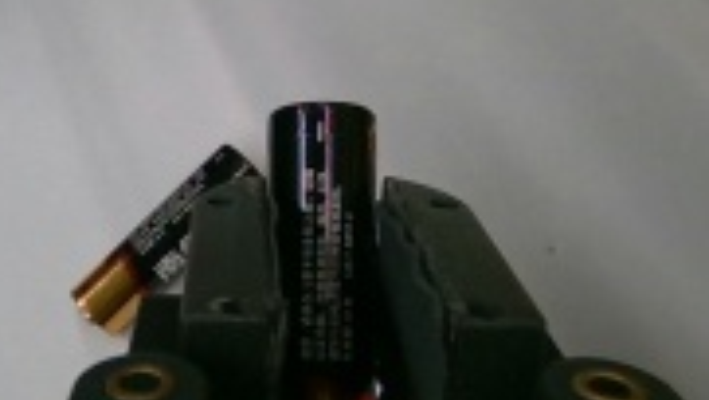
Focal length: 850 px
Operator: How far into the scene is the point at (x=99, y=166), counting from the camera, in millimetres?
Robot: 208 mm
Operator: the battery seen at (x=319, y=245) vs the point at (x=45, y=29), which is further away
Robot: the point at (x=45, y=29)
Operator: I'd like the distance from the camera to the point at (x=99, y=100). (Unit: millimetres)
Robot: 216 mm
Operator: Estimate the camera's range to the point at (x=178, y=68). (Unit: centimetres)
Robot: 21.6 cm
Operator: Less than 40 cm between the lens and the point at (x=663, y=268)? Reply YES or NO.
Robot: YES
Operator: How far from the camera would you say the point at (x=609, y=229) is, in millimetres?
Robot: 185 mm
